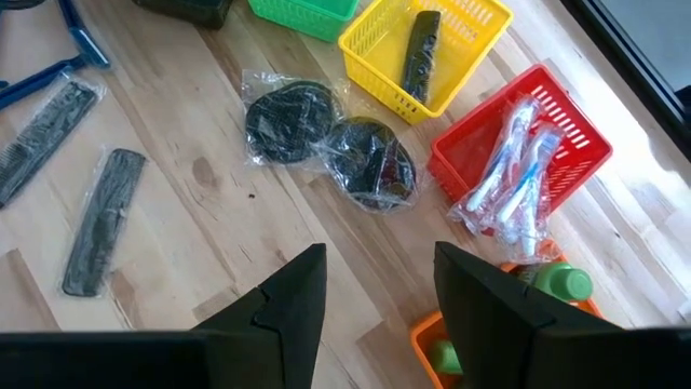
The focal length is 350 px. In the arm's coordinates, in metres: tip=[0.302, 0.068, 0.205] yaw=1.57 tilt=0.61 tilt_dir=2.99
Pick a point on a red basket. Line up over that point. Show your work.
Red basket: at (571, 136)
Going straight down, the gripper lands at: (337, 273)
Gap right in the image ≈ 0.232 m
Gap up in the image ≈ 0.135 m
Image right, in the arm's axes = (cos(yaw), sin(yaw)) = (cos(1.57), sin(1.57)) = (0.001, 1.000)
Image up, in the arm's axes = (-sin(yaw), cos(yaw)) = (-1.000, 0.001)
Move = gap right * image right + gap up * image up = 0.232 * (0.001, 1.000) + 0.135 * (-1.000, 0.001) = (-0.135, 0.232) m
Goal = tip + move = (0.302, 0.068) + (-0.135, 0.232) = (0.167, 0.300) m
Distance to move = sqrt((-0.135)^2 + 0.232^2) = 0.268 m
Lined up to begin with (within 0.02 m)? 0.268 >= 0.02, so no
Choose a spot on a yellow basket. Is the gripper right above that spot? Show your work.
Yellow basket: at (474, 26)
Going straight down, the gripper lands at: (337, 273)
Gap right in the image ≈ 0.143 m
Gap up in the image ≈ 0.261 m
Image right, in the arm's axes = (cos(yaw), sin(yaw)) = (cos(1.57), sin(1.57)) = (0.001, 1.000)
Image up, in the arm's axes = (-sin(yaw), cos(yaw)) = (-1.000, 0.001)
Move = gap right * image right + gap up * image up = 0.143 * (0.001, 1.000) + 0.261 * (-1.000, 0.001) = (-0.261, 0.143) m
Goal = tip + move = (0.302, 0.068) + (-0.261, 0.143) = (0.041, 0.211) m
Distance to move = sqrt((-0.261)^2 + 0.143^2) = 0.298 m
Lined up (within 0.02 m)? 0.298 >= 0.02, so no
